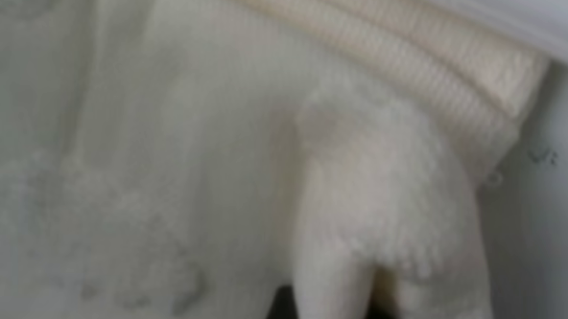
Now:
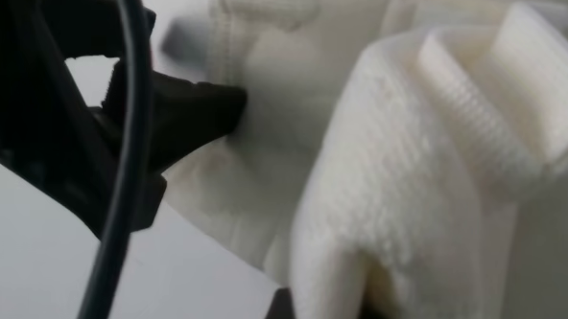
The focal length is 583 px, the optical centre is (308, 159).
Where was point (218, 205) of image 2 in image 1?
out of view
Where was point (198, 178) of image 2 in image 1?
out of view
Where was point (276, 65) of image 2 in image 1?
out of view
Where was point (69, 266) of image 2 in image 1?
out of view
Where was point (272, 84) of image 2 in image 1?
out of view
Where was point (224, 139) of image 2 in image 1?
out of view
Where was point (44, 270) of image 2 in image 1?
out of view
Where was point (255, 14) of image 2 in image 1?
out of view
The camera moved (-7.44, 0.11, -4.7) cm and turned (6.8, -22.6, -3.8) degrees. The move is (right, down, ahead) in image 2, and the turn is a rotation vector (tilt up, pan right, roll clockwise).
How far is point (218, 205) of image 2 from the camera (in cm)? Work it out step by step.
Same point in image 1: out of view, so can't triangulate
Depth ≈ 27.4 cm
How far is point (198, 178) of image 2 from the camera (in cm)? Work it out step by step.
Same point in image 1: out of view, so can't triangulate
Depth ≈ 27.7 cm
